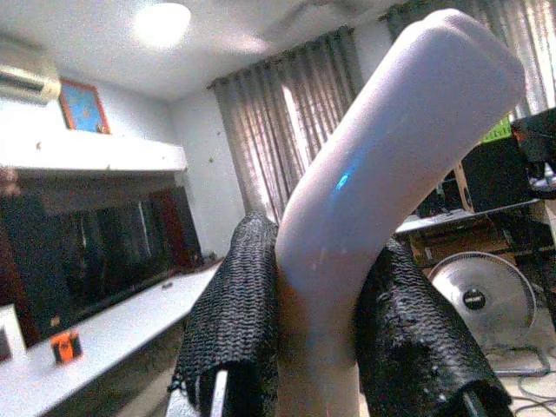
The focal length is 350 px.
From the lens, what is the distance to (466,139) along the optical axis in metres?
0.066

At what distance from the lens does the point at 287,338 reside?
7.5cm

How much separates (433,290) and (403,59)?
1.67 inches

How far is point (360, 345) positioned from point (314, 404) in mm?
23

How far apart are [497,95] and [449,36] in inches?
0.54

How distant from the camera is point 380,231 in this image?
67 mm

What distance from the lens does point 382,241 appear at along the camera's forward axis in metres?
0.068

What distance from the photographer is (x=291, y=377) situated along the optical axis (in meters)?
0.077

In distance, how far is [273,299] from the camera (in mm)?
61

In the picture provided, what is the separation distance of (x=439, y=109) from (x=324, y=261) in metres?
0.035

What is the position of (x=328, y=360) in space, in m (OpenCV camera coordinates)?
(0.011, 0.033, 0.075)

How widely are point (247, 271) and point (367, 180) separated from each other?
0.028 m

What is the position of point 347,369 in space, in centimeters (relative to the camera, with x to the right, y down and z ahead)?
(1.5, 3.6, 7.8)

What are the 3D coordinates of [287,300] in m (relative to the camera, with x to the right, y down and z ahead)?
(0.002, 0.019, 0.072)

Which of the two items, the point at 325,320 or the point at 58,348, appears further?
the point at 58,348

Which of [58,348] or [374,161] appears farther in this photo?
[58,348]

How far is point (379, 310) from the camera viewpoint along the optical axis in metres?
0.062

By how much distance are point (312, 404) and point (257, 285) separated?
38 mm

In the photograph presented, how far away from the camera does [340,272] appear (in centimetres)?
6.8

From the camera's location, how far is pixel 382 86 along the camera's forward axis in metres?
0.066
